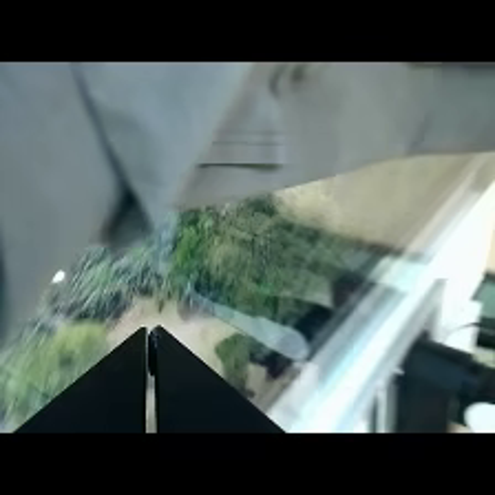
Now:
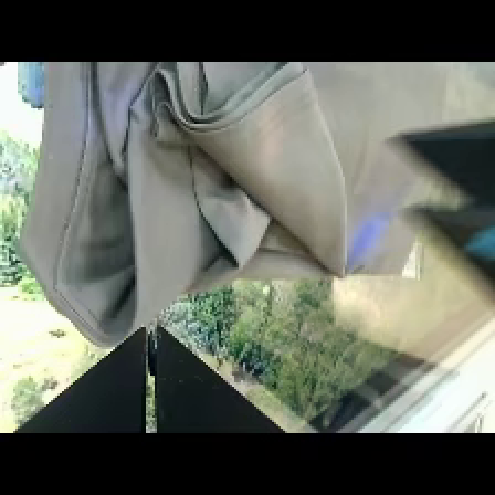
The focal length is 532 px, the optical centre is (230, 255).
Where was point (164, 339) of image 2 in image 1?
on the gripper
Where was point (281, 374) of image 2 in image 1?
[238, 301]
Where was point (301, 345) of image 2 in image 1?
[259, 262]
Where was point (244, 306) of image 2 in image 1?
[184, 228]
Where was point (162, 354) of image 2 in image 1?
on the gripper
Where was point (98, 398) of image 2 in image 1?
on the gripper
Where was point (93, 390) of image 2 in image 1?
on the gripper
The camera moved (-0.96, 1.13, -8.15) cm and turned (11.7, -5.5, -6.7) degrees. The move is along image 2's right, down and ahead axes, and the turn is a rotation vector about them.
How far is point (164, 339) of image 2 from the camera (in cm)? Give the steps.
Same point in image 1: it moves with the camera, so can't triangulate
Depth by eye ~ 15.0 cm
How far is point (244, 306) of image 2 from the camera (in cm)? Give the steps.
Same point in image 1: (184, 228)
Lens distortion: small
Without the rotation = (184, 228) rotated by (-11.7, 5.5, 6.7) degrees = (232, 335)
Parallax in y = 335 - 306 = 29 px
Pixels from centre = 335 - 255 = 80 px
Depth = (focal length * move down - pixels from centre * move ahead) / parallax = (532 * 1.13 - 80 * (-8.15)) / 29 = (601.16 - (-652)) / 29 = 1253.16 / 29 = 43.2 cm
